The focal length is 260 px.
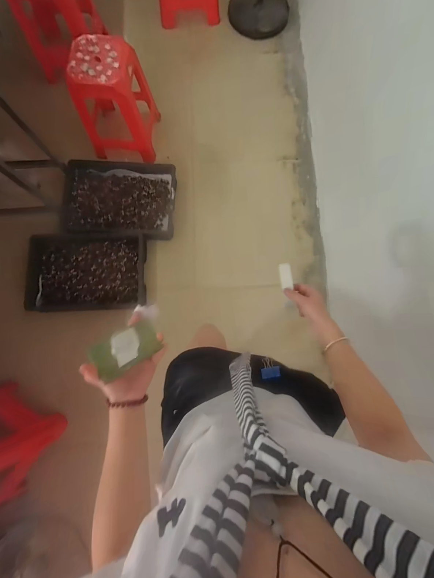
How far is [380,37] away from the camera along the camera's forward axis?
93.2 centimetres

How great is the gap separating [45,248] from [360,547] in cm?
165.6

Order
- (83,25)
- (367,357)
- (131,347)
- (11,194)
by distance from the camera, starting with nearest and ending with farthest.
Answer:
1. (131,347)
2. (367,357)
3. (83,25)
4. (11,194)

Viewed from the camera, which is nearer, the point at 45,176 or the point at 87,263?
the point at 87,263

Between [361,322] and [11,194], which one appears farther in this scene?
[11,194]

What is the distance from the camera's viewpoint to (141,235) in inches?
55.32

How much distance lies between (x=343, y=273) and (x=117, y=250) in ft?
3.99

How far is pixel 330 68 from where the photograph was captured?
4.192 feet

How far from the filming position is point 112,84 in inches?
45.22

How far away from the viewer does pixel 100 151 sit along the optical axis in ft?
4.88

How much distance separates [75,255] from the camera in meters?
1.36

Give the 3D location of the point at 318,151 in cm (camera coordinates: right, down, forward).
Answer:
(59.3, -80.8, 149.7)

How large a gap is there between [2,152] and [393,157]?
1.98 m

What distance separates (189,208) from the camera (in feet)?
4.84

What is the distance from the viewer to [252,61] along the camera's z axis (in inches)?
68.30

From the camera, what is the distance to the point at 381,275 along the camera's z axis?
3.619 feet

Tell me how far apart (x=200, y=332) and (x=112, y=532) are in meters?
0.62

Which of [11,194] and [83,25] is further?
[11,194]

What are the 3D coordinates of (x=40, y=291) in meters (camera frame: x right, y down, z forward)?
(-0.945, 0.011, 1.370)

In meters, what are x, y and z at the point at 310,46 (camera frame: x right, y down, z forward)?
(0.573, -1.493, 1.572)

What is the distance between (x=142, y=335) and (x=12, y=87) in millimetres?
2333

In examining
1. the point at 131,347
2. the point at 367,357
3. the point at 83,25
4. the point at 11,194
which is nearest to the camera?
the point at 131,347

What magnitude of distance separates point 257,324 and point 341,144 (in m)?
1.01
